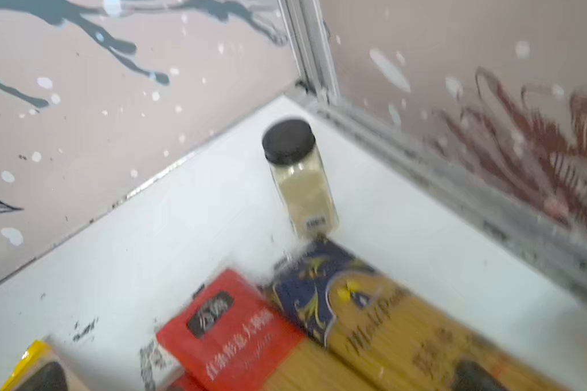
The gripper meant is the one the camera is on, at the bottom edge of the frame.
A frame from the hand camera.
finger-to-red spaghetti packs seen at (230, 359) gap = 200 mm
